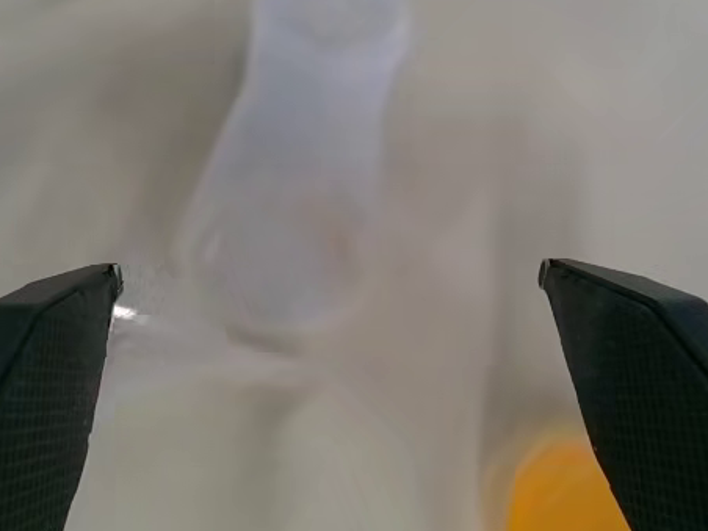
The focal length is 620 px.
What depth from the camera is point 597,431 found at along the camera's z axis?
8.7cm

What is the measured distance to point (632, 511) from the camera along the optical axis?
0.079m

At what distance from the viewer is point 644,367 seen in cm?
7.7

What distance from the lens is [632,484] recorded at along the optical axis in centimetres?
7.9

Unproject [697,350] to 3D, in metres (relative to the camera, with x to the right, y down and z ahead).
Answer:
(0.037, 0.009, 0.070)

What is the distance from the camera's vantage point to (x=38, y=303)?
0.072 m

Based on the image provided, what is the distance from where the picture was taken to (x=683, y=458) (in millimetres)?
70

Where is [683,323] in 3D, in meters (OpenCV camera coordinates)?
(0.038, 0.007, 0.073)

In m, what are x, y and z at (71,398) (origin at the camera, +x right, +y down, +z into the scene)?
(-0.036, 0.017, 0.078)

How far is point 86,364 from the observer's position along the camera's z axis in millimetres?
84

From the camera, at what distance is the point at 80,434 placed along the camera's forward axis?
0.082m

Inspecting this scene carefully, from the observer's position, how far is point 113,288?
100 millimetres
